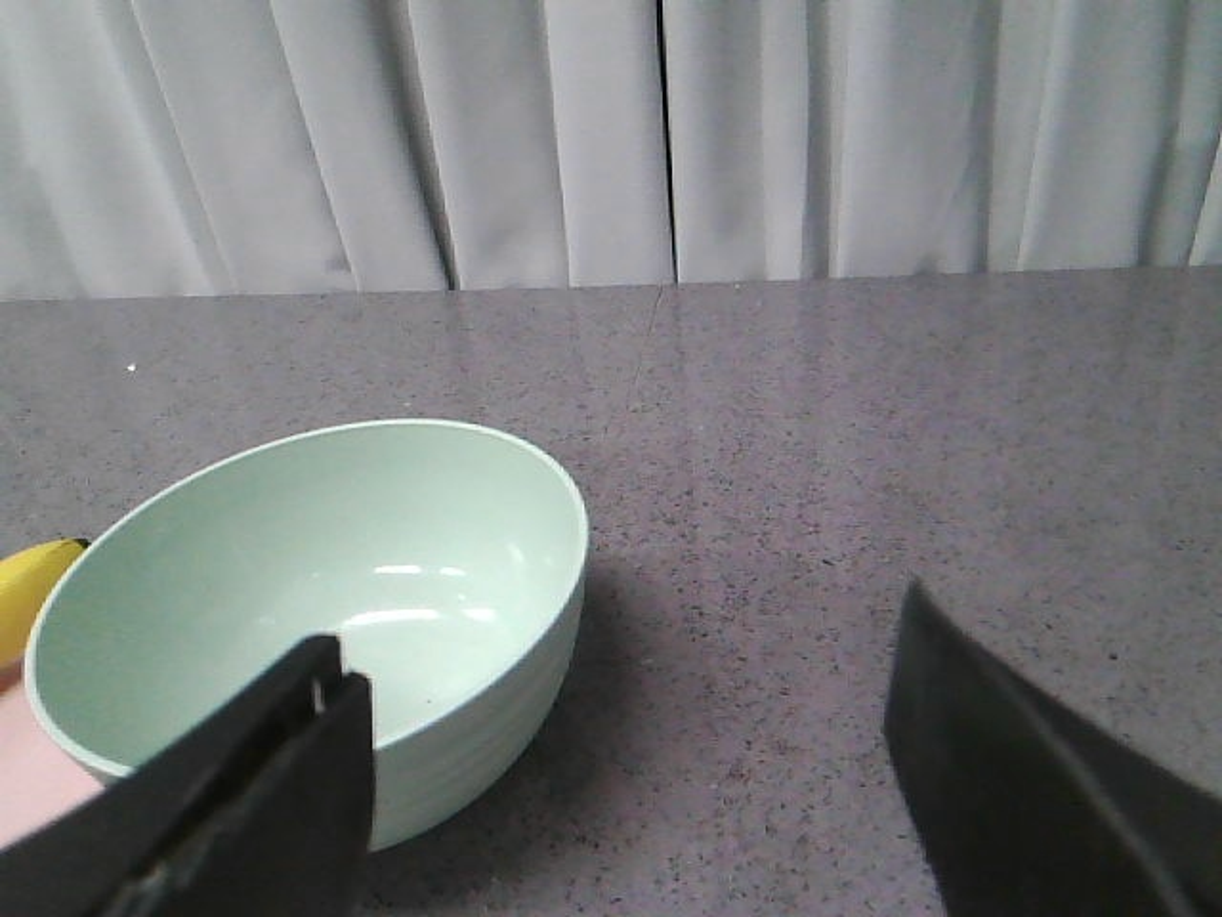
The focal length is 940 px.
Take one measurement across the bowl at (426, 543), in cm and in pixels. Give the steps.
Real size ≈ 19.4 cm
Opposite edges: (86, 551), (564, 672)
Apparent size = sqrt((564 - 86)^2 + (672 - 551)^2) = 493 px
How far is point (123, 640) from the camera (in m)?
0.36
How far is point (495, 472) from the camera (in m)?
0.41
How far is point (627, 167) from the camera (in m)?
0.74
